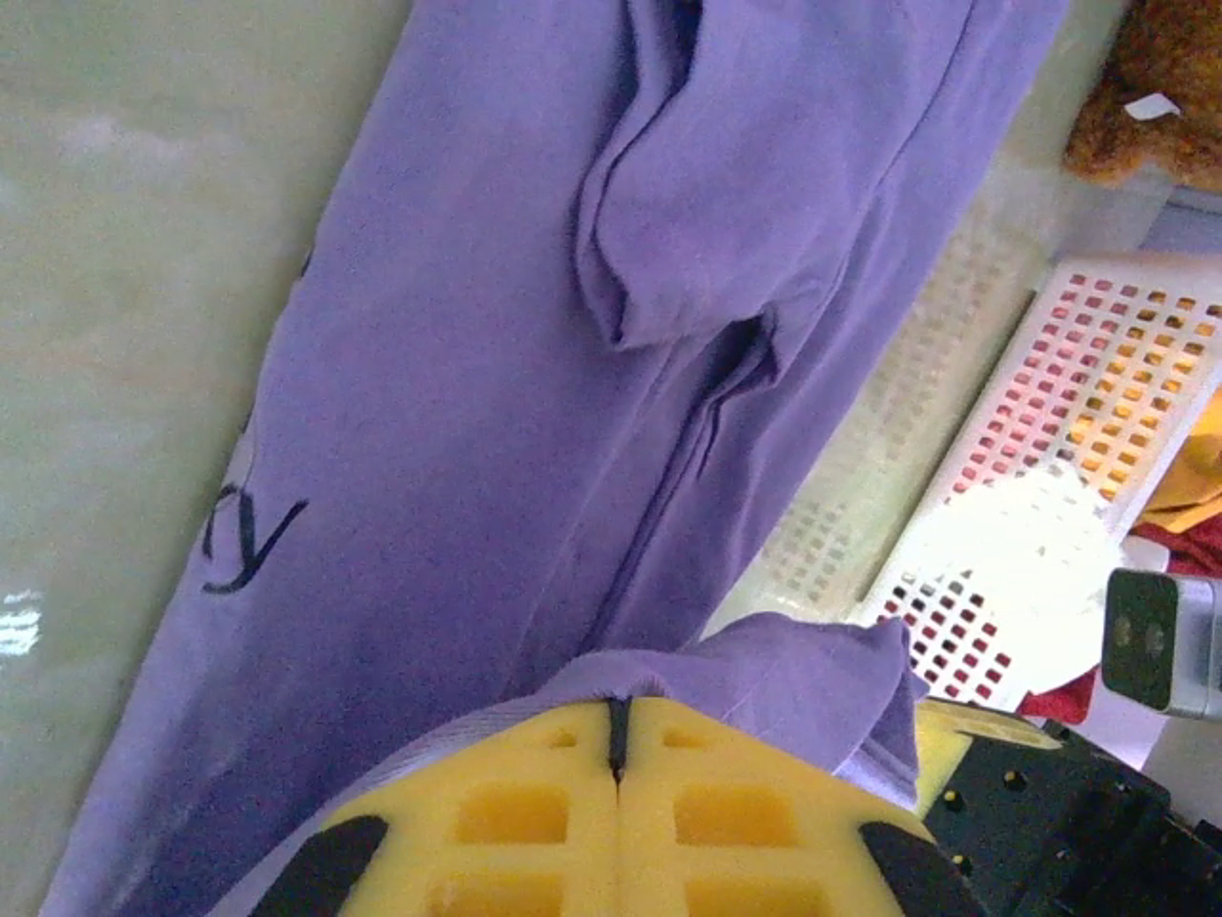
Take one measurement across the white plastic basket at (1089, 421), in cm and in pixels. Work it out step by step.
Actual size ≈ 10.8 cm
Edges: (970, 413), (1141, 514)
Size in pixels = √((1141 − 970)² + (514 − 413)²) = 199 px
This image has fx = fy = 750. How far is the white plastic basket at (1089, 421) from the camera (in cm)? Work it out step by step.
Depth = focal length × actual size / size in pixels = 750 × 10.8 / 199 = 40.7 cm
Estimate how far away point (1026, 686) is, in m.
0.396
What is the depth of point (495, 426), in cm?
16.8
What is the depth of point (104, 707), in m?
0.131
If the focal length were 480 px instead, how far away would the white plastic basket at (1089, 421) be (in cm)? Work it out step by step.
Depth = focal length × actual size / size in pixels = 480 × 10.8 / 199 = 26.1 cm
